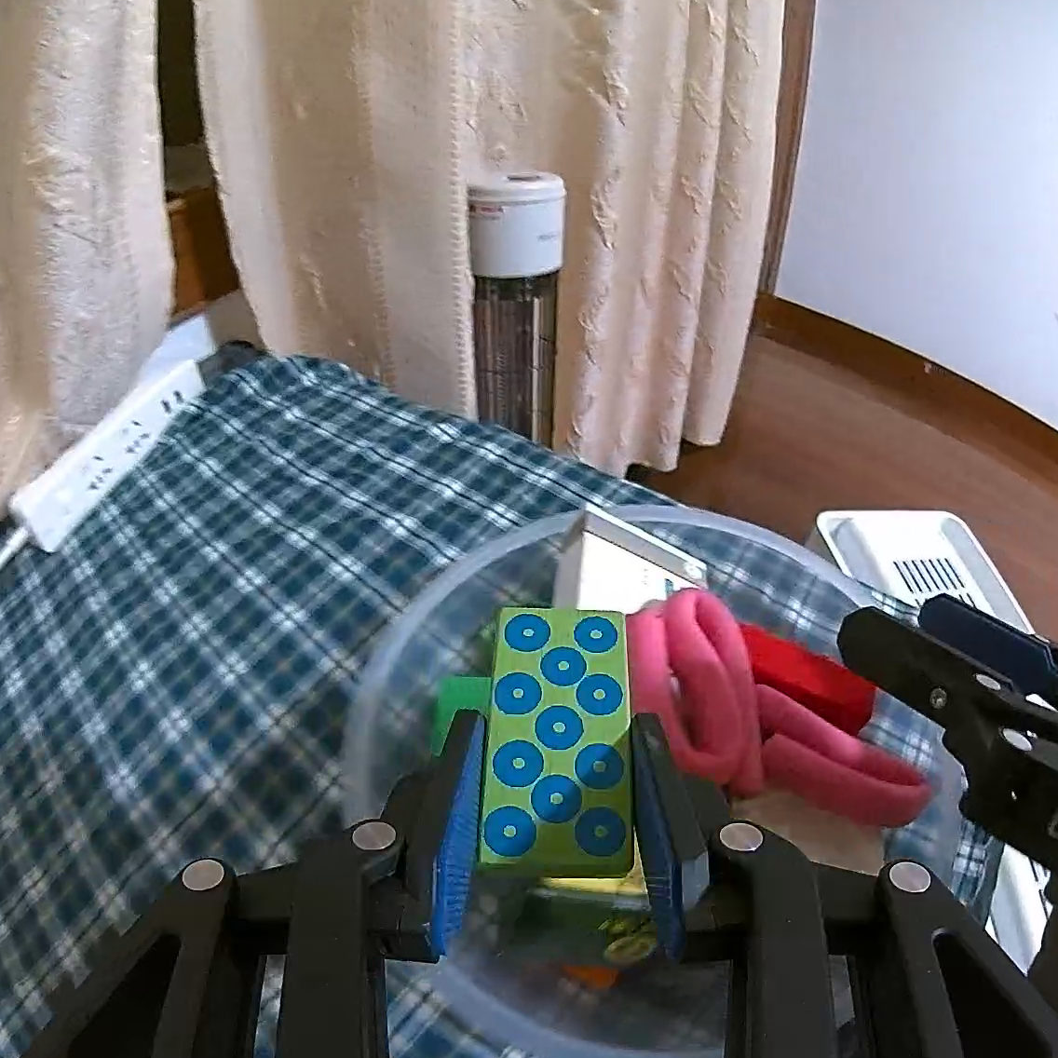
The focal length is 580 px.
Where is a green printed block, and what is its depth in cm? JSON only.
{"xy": [553, 801], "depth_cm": 10.6}
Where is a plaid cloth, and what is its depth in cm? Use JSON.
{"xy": [140, 704], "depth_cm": 21.5}
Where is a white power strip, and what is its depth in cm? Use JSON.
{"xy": [140, 418], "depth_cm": 33.1}
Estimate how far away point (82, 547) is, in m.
0.28
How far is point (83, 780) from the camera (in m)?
0.19
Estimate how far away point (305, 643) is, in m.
0.24
